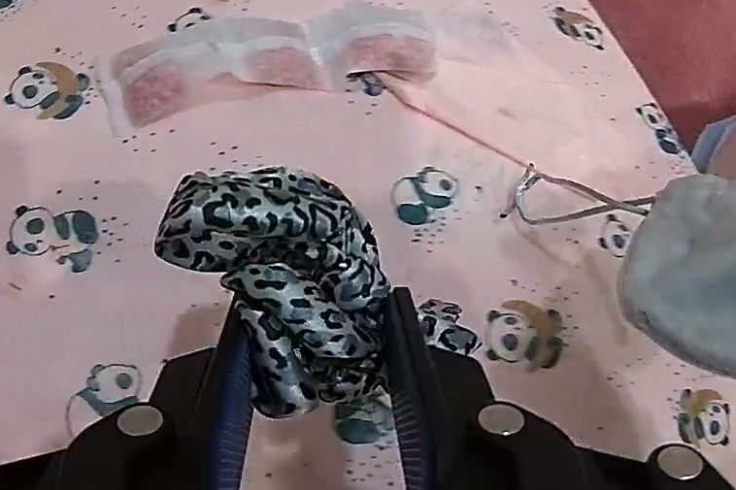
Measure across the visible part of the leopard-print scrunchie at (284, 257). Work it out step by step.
True size ≈ 3.1 cm
Opposite edges: (237, 313), (371, 227)
Apparent size = √((371 - 237)² + (313 - 227)²) = 159 px
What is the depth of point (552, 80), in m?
0.29
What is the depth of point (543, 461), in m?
0.07
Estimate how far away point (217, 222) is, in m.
0.10
